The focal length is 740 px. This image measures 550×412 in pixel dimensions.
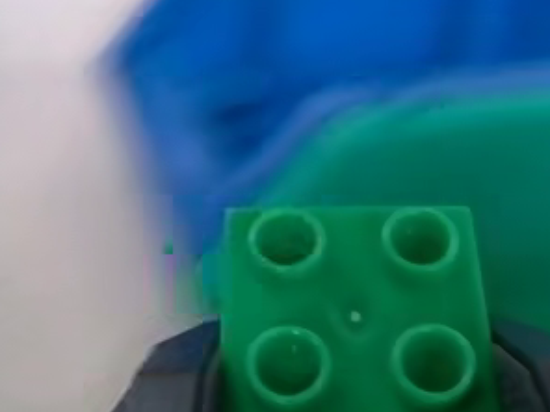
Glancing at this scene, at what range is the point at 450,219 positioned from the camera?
0.09m

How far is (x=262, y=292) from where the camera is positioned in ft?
0.28

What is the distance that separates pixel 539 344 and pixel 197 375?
0.04 meters

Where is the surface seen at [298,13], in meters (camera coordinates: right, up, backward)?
(0.009, 0.070, -0.277)

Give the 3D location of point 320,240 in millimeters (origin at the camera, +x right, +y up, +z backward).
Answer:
(6, -4, -88)

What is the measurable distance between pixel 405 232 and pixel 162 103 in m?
0.17

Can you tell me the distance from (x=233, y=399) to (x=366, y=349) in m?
0.02

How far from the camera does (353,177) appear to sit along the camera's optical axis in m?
0.17

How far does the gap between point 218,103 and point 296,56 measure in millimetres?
35

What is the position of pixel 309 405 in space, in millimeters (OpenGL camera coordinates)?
(4, -21, -77)

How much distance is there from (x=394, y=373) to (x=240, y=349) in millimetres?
18

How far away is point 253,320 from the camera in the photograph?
0.277 feet

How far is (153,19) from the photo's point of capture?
0.26 m

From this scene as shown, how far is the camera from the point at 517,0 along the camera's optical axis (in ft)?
0.98

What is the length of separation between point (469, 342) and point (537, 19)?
0.789 feet

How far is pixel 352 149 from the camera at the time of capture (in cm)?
16.7

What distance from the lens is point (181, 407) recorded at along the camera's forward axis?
70mm

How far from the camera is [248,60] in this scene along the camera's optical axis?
278 mm
